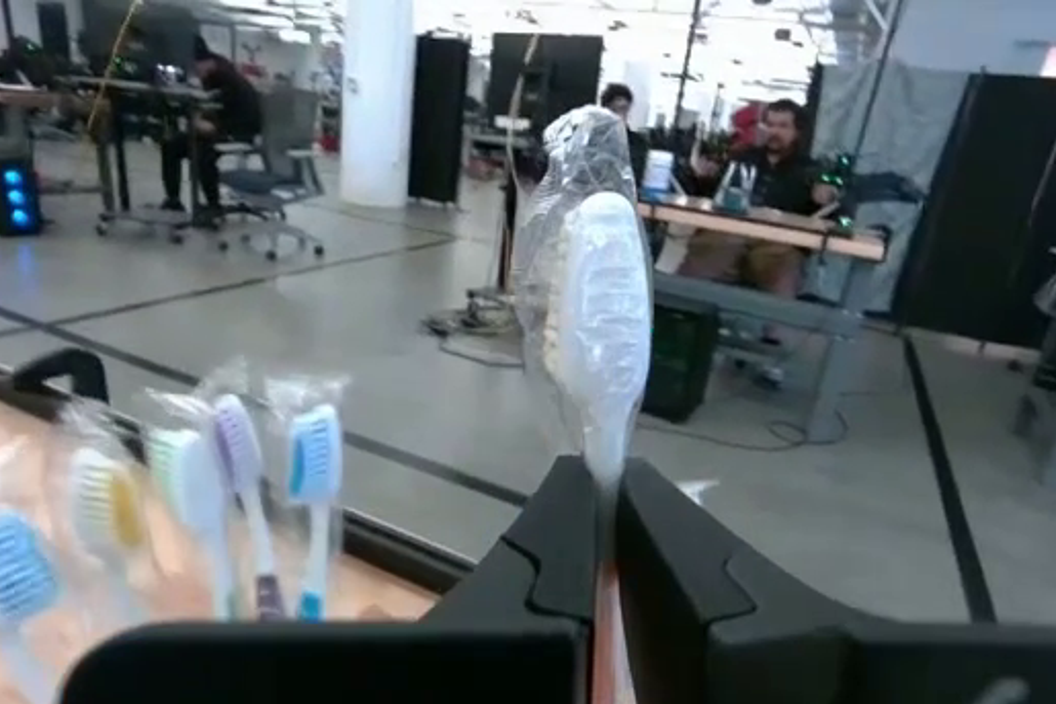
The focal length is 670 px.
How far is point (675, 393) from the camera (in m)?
2.869
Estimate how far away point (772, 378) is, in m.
3.330
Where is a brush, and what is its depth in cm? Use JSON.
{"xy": [232, 421], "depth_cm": 19.8}
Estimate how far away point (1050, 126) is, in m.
3.964
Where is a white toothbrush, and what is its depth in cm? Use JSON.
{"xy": [103, 501], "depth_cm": 17.8}
